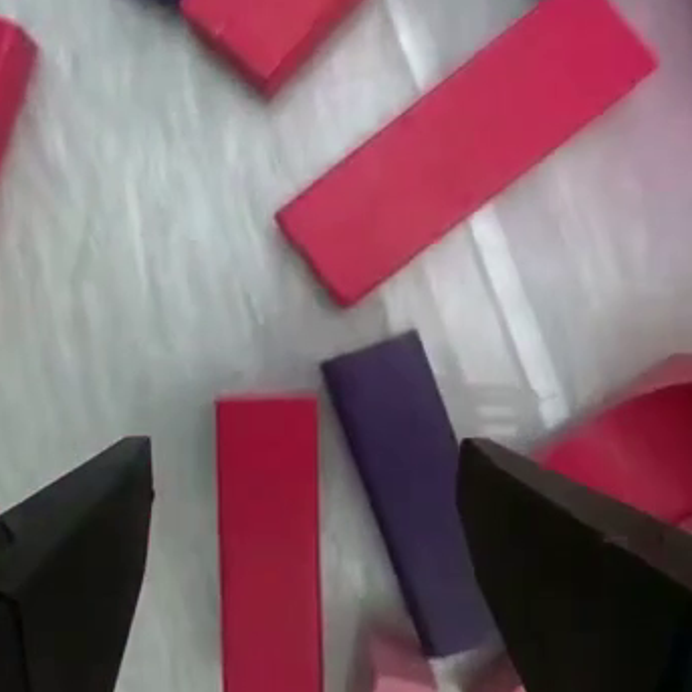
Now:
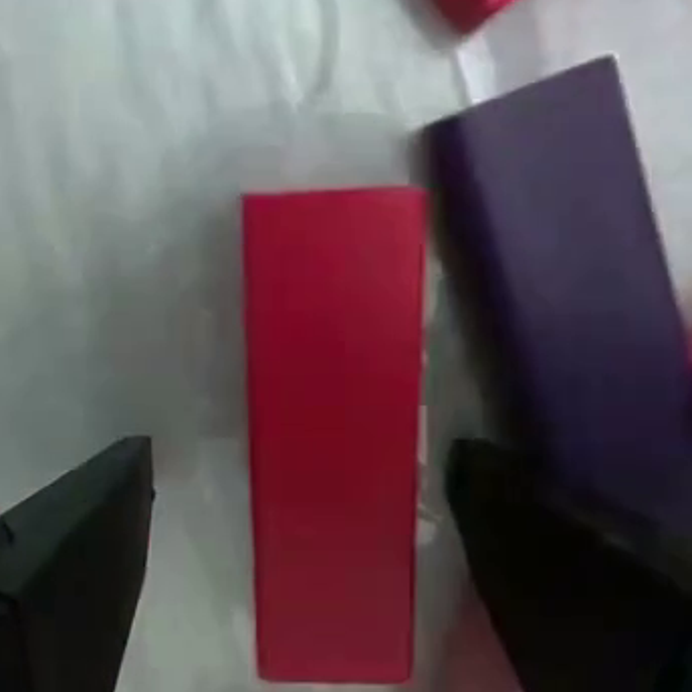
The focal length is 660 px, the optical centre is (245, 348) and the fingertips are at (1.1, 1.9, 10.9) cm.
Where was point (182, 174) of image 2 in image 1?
[184, 386]
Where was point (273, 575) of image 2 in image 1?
[235, 623]
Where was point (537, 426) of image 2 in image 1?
[389, 542]
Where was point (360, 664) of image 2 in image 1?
[292, 691]
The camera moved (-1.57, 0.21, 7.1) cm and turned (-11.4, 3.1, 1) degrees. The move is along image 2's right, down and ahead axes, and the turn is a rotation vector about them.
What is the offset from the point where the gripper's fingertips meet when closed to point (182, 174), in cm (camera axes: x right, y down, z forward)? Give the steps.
Same point in image 1: (184, 386)
Lens distortion: small
With the camera's turn undone = (184, 386) rotated by (11.4, -3.1, -1) degrees = (147, 255)
Parallax in y = 255 - 174 = 81 px
Pixels from centre = 255 - 348 = -93 px
Depth = (focal length * move down - pixels from centre * move ahead) / parallax = (660 * 0.21 - (-93) * 7.1) / 81 = (138.6 - (-660.3)) / 81 = 798.9 / 81 = 9.9 cm
Right of the camera = (x - centre x) * depth / focal length = (182 - 245) * 9.9 / 660 = -0.9 cm
Down from the camera = (y - centre y) * depth / focal length = (174 - 348) * 9.9 / 660 = -2.6 cm
Offset = (right, down, depth) - fingertips = (-0.9, -2.6, 9.9) - (1.1, 1.9, 10.9) = (-2.0, -4.5, -1.0) cm
If I closed now, would that point be between the fingertips? no
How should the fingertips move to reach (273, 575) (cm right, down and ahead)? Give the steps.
Same point in image 1: (235, 623)
Lens distortion: small
With the camera's turn undone = (235, 623) rotated by (11.4, -3.1, -1) degrees = (204, 480)
Parallax in y = 480 - 575 = -95 px
Pixels from centre = 480 - 348 = 132 px
Depth = (focal length * move down - pixels from centre * move ahead) / parallax = (660 * 0.21 - 132 * 7.1) / (-95) = (138.6 - 937.2) / (-95) = -798.6 / (-95) = 8.4 cm
Right of the camera = (x - centre x) * depth / focal length = (273 - 245) * 8.4 / 660 = 0.4 cm
Down from the camera = (y - centre y) * depth / focal length = (575 - 348) * 8.4 / 660 = 2.9 cm
Offset = (right, down, depth) - fingertips = (0.4, 2.9, 8.4) - (1.1, 1.9, 10.9) = (-0.7, 1.0, -2.5) cm
If I closed now, would that point be between the fingertips? maybe
